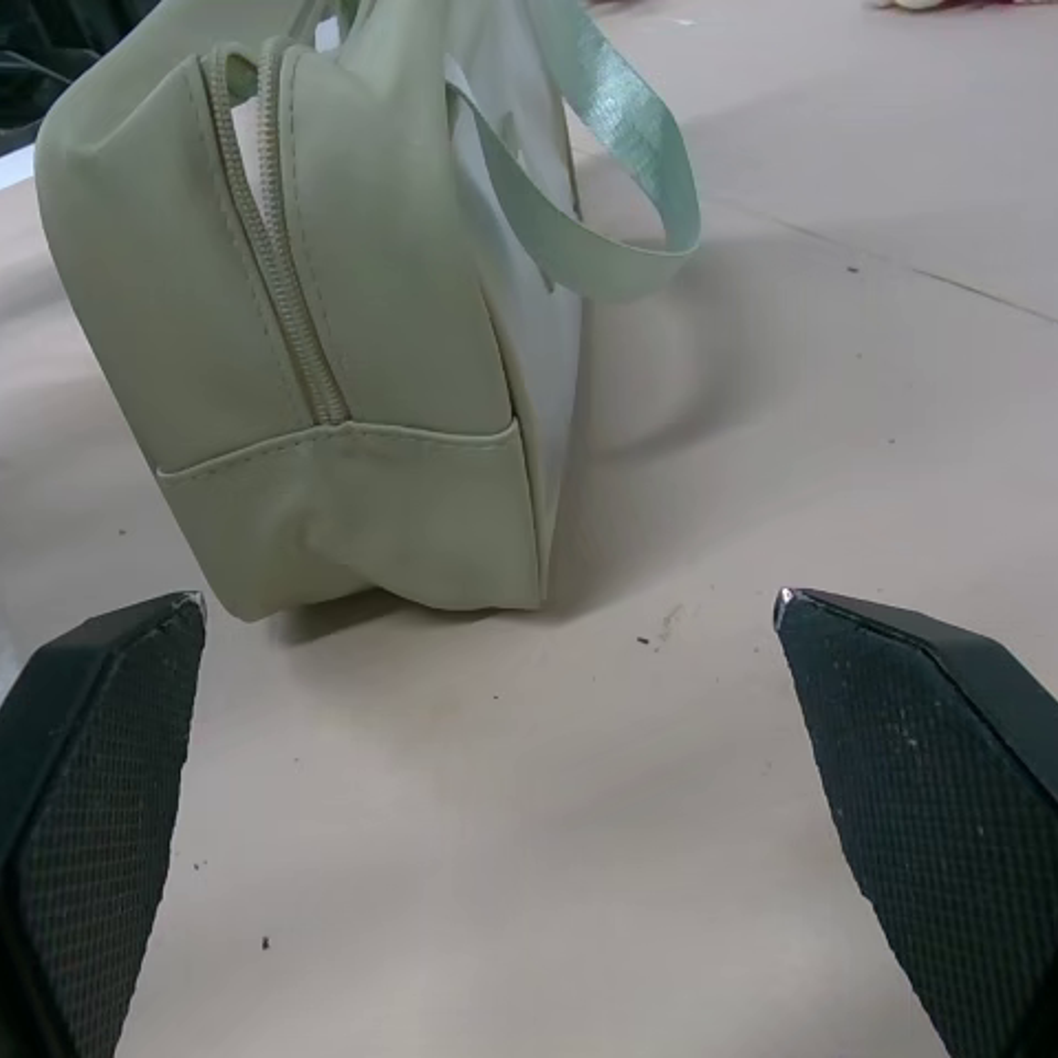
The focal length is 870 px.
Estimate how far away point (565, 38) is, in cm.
27.0
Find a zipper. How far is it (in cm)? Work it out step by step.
Location: (234, 78)
Opposite edges: (246, 59), (299, 381)
Span in pixels = sqrt((299 - 246)**2 + (381 - 59)**2) = 326 px
True span ~ 6.5 cm
Distance = focal length * true span / span in pixels = 870 * 6.5 / 326 = 17.3 cm
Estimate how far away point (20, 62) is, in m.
0.327
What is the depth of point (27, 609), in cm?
30.6
